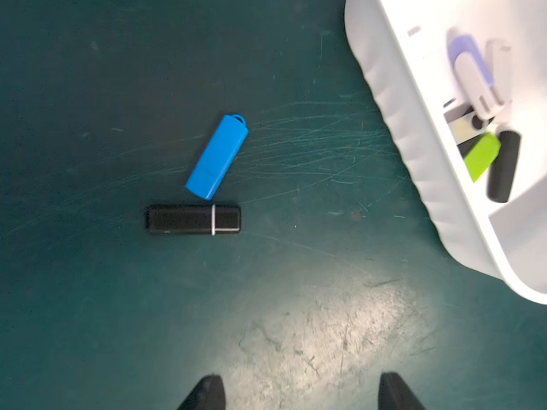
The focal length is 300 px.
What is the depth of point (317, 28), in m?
0.201
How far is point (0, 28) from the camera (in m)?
0.163
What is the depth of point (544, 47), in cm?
23.5
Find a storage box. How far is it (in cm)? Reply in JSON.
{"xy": [389, 115], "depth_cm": 19.7}
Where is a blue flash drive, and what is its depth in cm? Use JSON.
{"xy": [217, 157], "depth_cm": 18.3}
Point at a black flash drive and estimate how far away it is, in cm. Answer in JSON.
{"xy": [192, 220], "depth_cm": 18.1}
